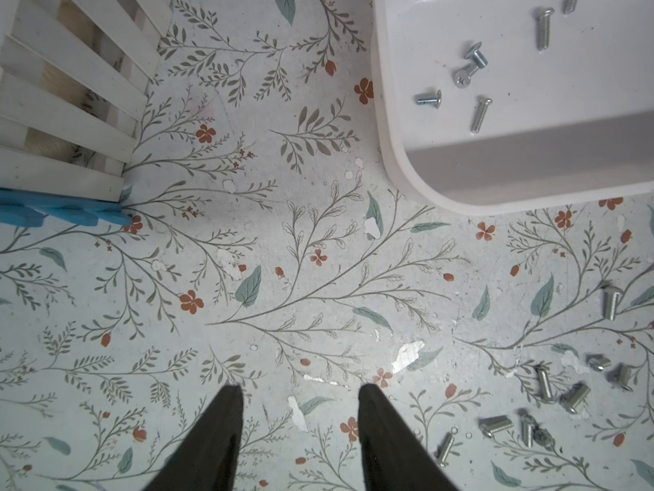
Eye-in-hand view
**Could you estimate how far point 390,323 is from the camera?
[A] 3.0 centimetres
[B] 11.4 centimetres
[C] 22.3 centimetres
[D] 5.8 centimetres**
C

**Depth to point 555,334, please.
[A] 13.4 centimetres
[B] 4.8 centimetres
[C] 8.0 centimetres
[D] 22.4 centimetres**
D

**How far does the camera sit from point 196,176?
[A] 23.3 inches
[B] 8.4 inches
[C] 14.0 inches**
B

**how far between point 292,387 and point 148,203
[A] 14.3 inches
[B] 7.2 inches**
B

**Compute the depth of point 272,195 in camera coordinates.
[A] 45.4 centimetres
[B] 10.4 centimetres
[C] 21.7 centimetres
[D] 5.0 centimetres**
C

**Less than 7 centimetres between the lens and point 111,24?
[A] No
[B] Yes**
A

